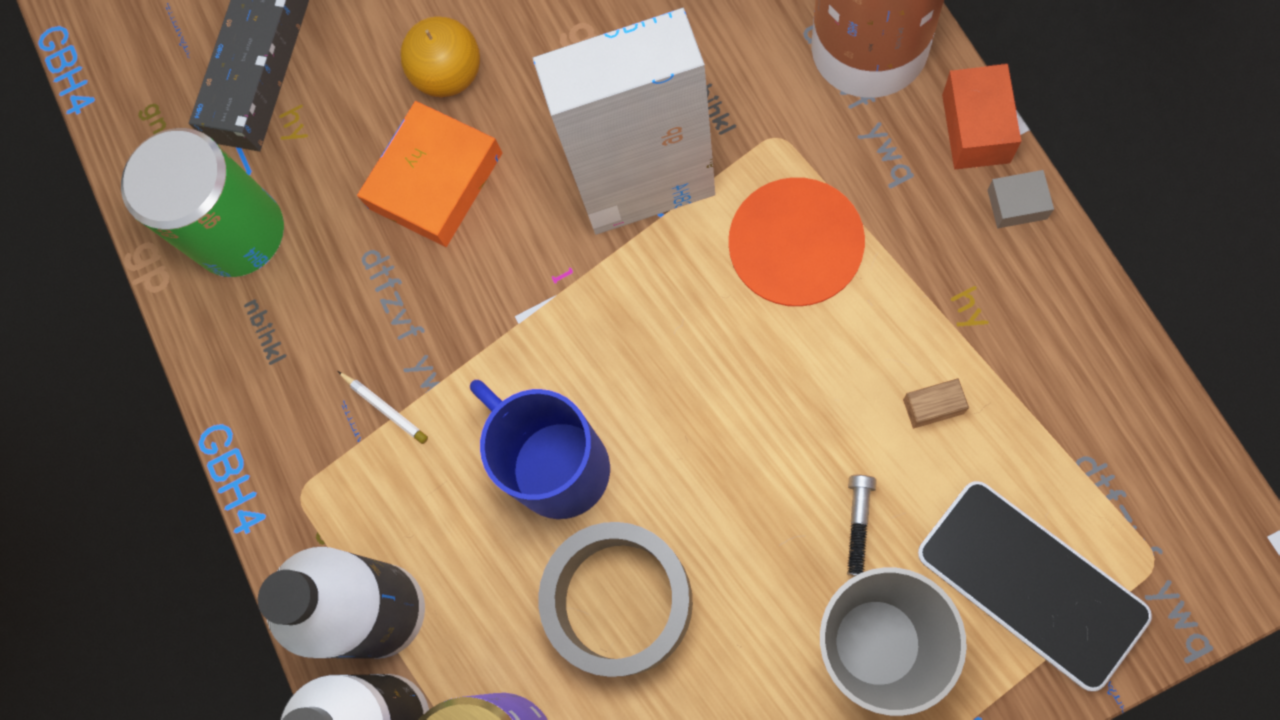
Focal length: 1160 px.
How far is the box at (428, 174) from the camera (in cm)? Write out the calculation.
Actual size ≈ 8.9 cm
Opposite edges: (400, 223), (460, 122)
Apparent size = √((460 − 400)² + (223 − 122)²) = 117 px
Distance = focal length × actual size ÷ apparent size = 1160 × 8.9 ÷ 117 = 88.2 cm
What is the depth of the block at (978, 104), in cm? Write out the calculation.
Actual size ≈ 7.0 cm
Opposite edges: (973, 68), (989, 165)
Apparent size = √((989 − 973)² + (165 − 68)²) = 98 px
Distance = focal length × actual size ÷ apparent size = 1160 × 7.0 ÷ 98 = 82.9 cm
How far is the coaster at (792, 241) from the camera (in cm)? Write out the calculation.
Actual size ≈ 9.8 cm
Opposite edges: (729, 235), (864, 248)
Apparent size = √((864 − 729)² + (248 − 235)²) = 136 px
Distance = focal length × actual size ÷ apparent size = 1160 × 9.8 ÷ 136 = 83.6 cm
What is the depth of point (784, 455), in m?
0.807
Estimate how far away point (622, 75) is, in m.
0.674
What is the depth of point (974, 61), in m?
0.870
